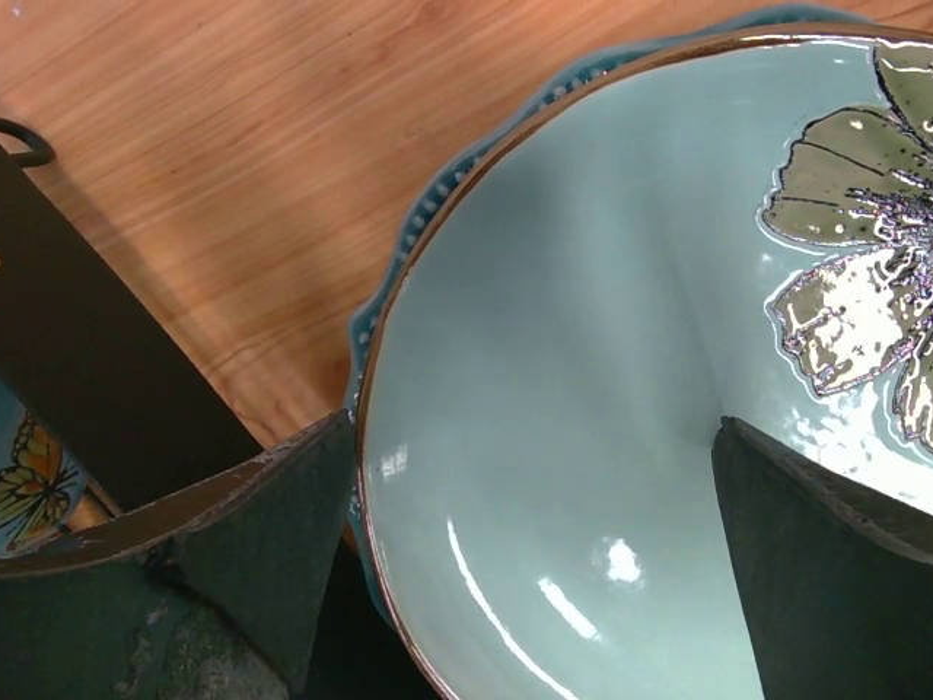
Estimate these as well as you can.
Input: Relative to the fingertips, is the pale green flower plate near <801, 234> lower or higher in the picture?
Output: higher
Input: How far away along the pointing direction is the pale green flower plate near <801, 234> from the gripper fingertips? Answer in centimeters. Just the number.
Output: 2.7
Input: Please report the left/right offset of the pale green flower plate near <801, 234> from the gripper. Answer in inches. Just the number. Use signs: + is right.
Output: 2.3
